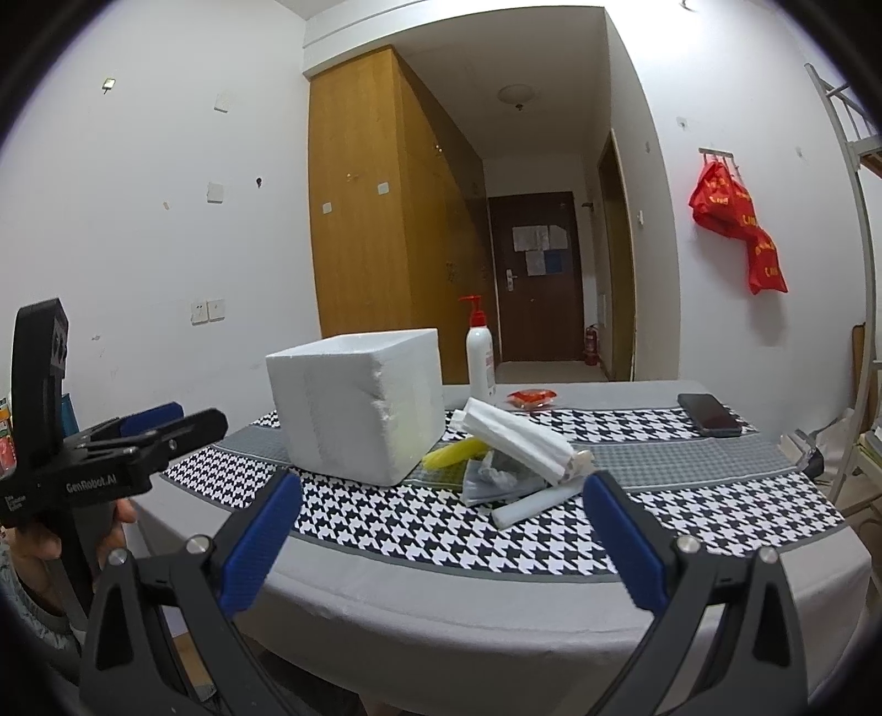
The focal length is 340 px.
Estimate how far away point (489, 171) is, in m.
3.595
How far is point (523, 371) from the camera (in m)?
3.670
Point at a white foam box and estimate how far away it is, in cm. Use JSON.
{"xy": [359, 405], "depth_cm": 35.6}
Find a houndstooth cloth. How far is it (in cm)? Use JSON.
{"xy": [441, 537], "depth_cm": 28.6}
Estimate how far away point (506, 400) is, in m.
0.631
